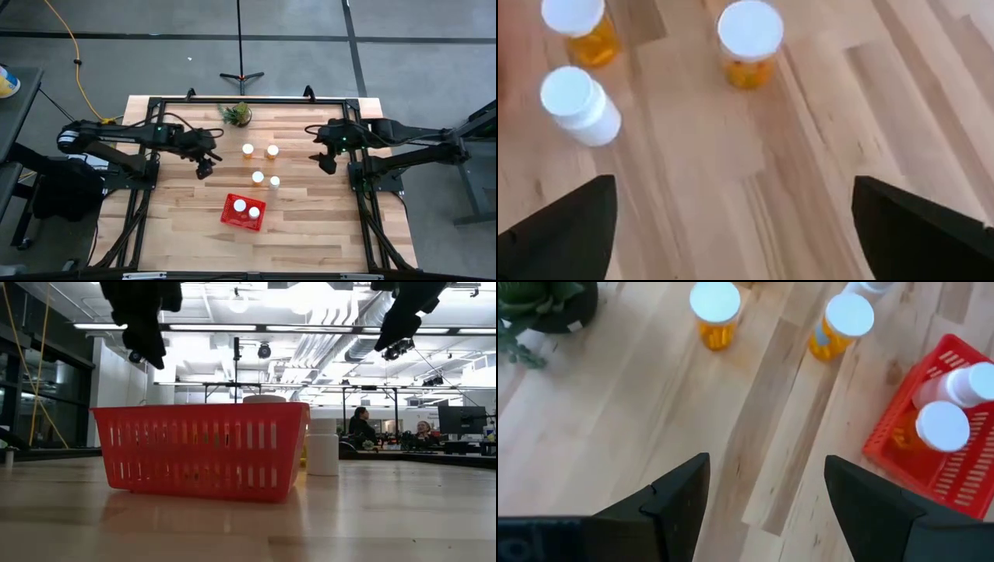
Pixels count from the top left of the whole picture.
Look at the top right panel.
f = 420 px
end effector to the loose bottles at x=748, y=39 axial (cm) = 18.8
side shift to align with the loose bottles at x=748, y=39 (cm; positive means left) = -2.1
